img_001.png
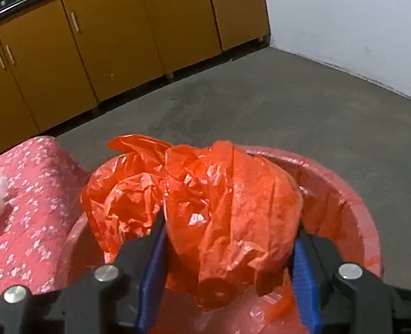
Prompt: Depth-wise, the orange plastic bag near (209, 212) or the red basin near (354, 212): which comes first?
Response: Closer: the orange plastic bag

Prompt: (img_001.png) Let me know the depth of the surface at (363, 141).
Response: Close to 40.5 inches.

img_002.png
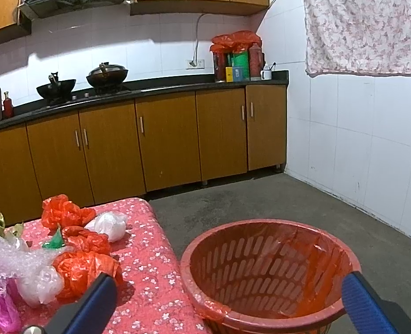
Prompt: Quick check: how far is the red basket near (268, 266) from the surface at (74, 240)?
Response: Close to 14.8 inches.

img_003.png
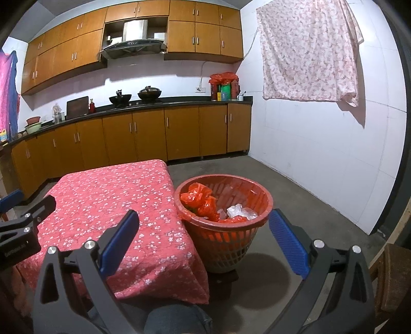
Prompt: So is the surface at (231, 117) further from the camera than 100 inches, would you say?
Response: nope

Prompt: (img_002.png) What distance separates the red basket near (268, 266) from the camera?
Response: The camera is 20.3 inches from the red basket near (268, 266).

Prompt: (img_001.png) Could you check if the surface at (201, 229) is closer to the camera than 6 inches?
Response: yep

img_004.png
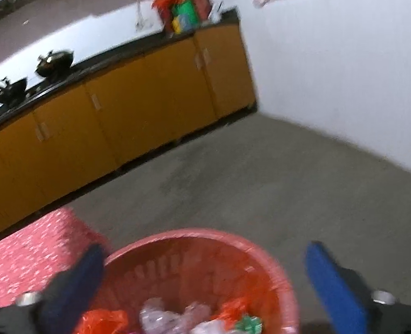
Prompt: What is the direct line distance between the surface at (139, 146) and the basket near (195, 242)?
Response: roughly 58.1 inches

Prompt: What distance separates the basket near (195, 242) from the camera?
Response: 13.3 inches or so.

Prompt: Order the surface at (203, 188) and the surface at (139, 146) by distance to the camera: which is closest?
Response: The surface at (203, 188) is closer to the camera.

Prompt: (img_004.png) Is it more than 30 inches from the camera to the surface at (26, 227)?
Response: nope

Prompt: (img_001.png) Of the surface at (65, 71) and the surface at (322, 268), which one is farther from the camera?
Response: The surface at (65, 71) is further.

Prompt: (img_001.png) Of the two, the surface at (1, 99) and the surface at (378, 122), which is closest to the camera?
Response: The surface at (378, 122) is nearer the lens.

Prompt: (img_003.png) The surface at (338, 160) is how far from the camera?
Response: Maybe 36.5 inches.

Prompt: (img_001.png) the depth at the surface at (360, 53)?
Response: It's about 50.8 inches away.

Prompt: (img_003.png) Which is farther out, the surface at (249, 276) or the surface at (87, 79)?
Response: The surface at (87, 79) is the more distant one.

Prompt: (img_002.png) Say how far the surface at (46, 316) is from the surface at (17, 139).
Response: Approximately 63.3 inches.

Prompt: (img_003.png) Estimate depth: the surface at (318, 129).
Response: Around 42.5 inches.

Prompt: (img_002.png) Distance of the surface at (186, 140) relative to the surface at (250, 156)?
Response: Best guess: 20.8 inches.

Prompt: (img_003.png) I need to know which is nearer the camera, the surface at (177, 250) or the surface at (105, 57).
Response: The surface at (177, 250), it seems.

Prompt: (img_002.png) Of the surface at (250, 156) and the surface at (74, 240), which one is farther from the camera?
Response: It would be the surface at (250, 156).

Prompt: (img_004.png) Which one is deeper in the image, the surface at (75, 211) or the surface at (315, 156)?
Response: The more distant is the surface at (75, 211).

